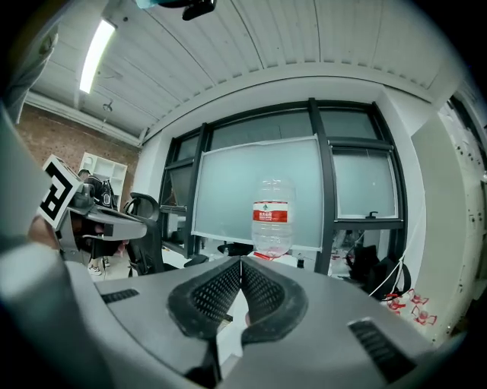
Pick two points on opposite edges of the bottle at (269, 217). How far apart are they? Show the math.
True size ≈ 20.2 cm
Edges: (253, 217), (293, 219)
Apparent size = √((293 − 253)² + (219 − 217)²) = 40 px
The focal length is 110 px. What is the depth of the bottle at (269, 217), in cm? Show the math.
Distance = focal length × true size ÷ apparent size = 110 × 20.2 ÷ 40 = 55.5 cm
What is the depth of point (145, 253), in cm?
55.6
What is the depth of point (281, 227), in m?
0.518
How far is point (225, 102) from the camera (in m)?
1.300
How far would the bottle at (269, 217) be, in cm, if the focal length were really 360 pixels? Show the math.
Distance = focal length × true size ÷ apparent size = 360 × 20.2 ÷ 40 = 181.8 cm
